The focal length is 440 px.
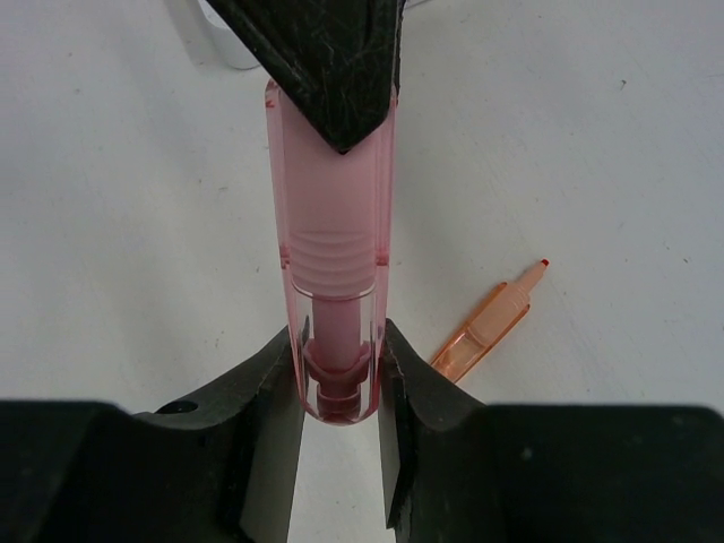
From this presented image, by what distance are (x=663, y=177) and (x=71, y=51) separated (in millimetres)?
473

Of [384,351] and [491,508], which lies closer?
[491,508]

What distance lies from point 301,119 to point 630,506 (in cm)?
7.5

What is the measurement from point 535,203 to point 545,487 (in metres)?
0.328

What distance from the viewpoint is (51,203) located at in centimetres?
31.7

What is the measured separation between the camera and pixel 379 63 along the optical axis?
76 millimetres

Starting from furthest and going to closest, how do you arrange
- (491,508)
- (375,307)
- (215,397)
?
(375,307) > (215,397) > (491,508)

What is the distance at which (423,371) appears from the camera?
9.7 centimetres

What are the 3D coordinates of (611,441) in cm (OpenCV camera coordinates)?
(1.9, 1.2, 3.3)

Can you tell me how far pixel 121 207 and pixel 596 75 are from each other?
38.5 centimetres

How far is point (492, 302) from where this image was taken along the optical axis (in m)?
0.299

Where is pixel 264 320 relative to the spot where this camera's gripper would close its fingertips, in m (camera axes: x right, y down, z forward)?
(-0.061, 0.012, 0.153)

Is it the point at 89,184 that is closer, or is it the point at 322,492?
the point at 322,492

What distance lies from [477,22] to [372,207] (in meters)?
0.351

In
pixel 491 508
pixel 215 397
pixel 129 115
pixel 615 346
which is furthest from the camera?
pixel 129 115

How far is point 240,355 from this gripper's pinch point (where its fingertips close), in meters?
0.169

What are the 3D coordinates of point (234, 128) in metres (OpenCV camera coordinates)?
(-0.097, -0.114, 0.335)

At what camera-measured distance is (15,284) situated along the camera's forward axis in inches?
11.90

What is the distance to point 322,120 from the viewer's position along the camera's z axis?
0.260 feet

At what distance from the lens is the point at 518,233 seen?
323mm

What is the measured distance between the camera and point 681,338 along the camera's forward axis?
0.309 meters

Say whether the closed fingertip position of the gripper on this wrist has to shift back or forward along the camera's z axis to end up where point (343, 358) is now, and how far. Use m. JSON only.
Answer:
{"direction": "back", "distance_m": 0.037}

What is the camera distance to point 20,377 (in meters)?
0.288

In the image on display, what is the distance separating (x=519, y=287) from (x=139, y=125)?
0.998ft

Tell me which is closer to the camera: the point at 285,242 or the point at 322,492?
the point at 285,242

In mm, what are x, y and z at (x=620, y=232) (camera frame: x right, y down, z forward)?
(192, -34, 326)

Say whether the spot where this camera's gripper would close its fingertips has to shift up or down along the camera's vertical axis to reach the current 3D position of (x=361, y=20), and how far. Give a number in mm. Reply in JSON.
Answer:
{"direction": "up", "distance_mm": 59}
